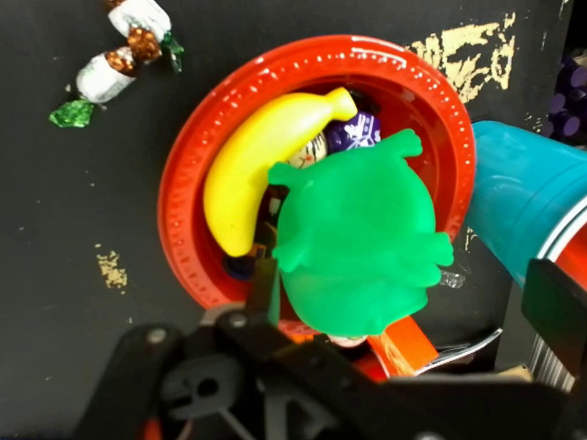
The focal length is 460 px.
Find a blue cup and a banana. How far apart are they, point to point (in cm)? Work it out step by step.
Blue cup: at (535, 192), depth: about 21.7 cm
Banana: at (246, 167), depth: about 20.6 cm
Gap in the image plane: about 13.6 cm
Depth gap = 21.7 - 20.6 = 1.1 cm
Total distance = sqrt(gap in the image plane^2 + depth gap^2) = sqrt(13.6^2 + 1.1^2) = 13.6 cm
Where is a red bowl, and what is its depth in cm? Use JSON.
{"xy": [181, 192], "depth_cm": 20.8}
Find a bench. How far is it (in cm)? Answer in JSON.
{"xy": [8, 248], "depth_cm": 25.3}
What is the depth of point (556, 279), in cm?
13.9
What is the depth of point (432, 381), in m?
0.096
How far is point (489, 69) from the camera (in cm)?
28.9
